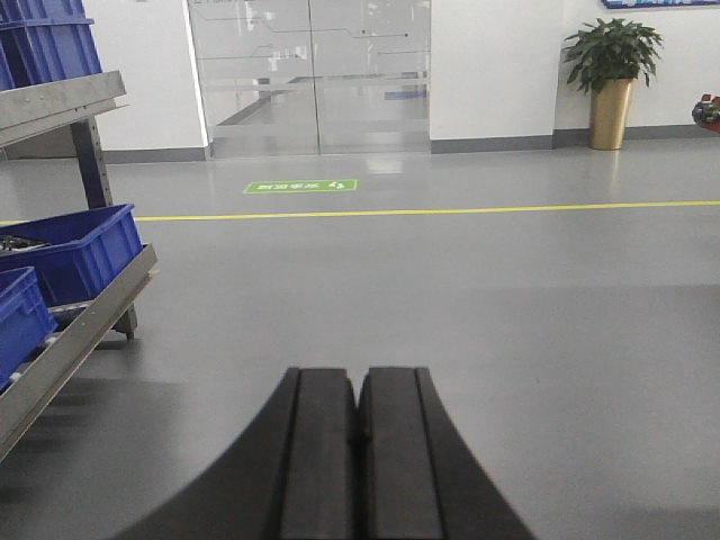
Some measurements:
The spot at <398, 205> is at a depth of 316 cm.
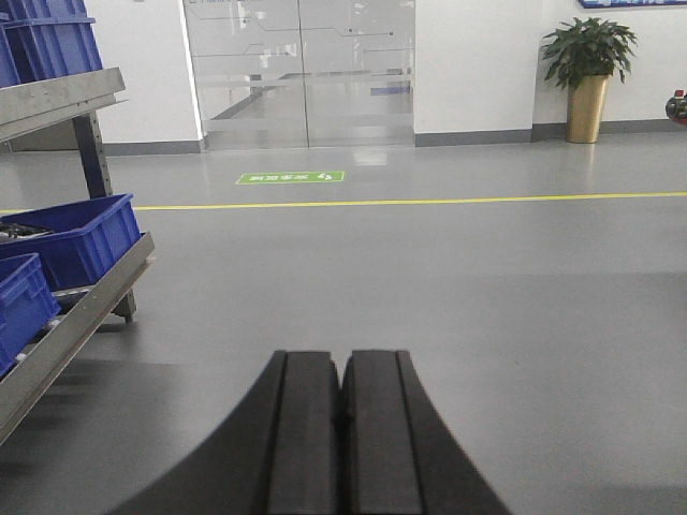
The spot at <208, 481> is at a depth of 8 cm.
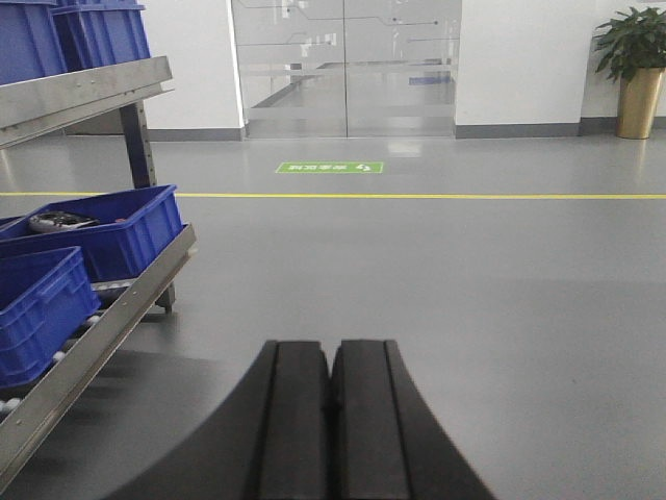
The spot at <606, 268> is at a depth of 202 cm.
